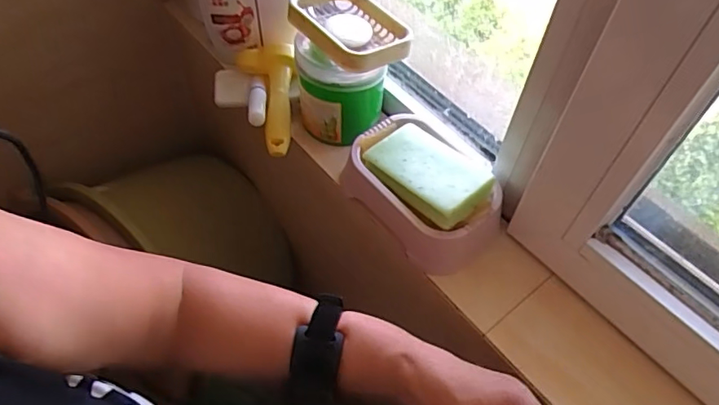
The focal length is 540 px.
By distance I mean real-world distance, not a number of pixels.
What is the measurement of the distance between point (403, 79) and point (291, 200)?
0.33 m

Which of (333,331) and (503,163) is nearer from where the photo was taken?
(333,331)

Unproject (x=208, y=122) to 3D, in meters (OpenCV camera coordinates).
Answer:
(-0.240, -0.126, 0.858)

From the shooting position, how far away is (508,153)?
510 mm

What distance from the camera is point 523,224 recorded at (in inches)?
19.73

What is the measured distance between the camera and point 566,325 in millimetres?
490

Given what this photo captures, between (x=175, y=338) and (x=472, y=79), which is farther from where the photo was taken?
(x=472, y=79)

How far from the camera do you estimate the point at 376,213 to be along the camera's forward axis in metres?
0.54

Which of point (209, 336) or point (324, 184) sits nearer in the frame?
point (209, 336)

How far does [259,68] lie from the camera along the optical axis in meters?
0.61

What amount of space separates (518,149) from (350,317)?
0.725 feet

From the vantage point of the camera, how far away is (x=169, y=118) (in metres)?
0.84

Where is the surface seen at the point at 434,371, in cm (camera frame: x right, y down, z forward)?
(5.4, 12.0, 38.4)

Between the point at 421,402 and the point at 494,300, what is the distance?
149 millimetres

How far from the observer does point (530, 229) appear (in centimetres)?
49.6

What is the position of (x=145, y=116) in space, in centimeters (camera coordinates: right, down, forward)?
(-32.3, -13.0, 81.9)

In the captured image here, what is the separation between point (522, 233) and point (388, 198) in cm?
13.0

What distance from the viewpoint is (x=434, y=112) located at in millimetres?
590

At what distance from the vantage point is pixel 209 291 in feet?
1.32

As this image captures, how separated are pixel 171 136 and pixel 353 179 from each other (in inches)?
17.05

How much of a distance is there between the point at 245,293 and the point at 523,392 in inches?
8.48

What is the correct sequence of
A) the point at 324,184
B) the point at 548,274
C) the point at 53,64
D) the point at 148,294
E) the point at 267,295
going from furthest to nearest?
the point at 324,184
the point at 53,64
the point at 548,274
the point at 267,295
the point at 148,294

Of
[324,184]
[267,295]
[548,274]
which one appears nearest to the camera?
[267,295]
